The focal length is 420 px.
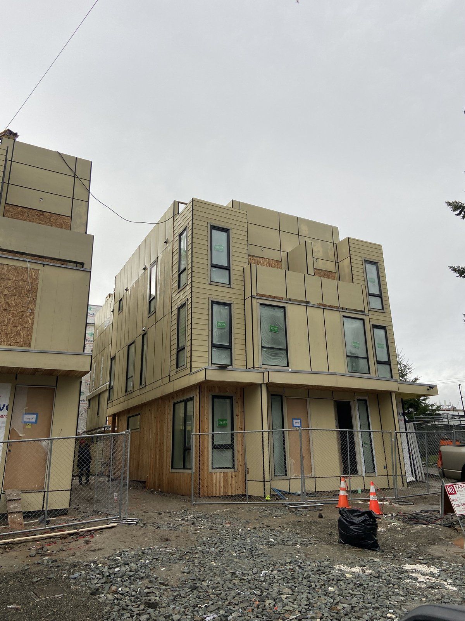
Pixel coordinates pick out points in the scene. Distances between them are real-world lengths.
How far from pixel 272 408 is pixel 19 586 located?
9.80 m

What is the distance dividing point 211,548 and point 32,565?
2.65 meters

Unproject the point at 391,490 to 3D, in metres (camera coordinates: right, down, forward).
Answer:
(5.39, 6.06, 14.05)

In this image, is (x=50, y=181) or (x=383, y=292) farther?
(x=383, y=292)

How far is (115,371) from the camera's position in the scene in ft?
75.9

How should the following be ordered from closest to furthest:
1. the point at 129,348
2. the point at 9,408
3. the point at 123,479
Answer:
1. the point at 123,479
2. the point at 9,408
3. the point at 129,348

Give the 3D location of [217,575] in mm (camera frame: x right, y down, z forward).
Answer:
(-203, 3498, 5504)

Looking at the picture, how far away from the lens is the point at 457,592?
4.98m

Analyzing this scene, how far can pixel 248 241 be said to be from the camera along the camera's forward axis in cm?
1680

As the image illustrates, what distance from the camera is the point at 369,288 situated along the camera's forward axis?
17734 millimetres

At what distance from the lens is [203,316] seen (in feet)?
46.1

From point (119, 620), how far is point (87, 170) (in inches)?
472

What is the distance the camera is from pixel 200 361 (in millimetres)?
13539

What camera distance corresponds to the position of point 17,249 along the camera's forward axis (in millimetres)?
11039

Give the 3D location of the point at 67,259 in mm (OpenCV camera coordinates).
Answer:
(-4617, -1424, 11609)

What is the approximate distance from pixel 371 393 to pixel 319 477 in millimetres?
4102

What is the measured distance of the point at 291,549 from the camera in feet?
21.9

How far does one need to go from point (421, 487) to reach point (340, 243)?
1018 cm

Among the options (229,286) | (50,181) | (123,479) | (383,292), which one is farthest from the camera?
(383,292)

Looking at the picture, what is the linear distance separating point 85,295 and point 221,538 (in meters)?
7.17

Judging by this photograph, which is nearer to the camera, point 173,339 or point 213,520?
point 213,520

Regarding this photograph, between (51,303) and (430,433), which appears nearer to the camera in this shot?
(51,303)

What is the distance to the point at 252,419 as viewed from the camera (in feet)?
44.1
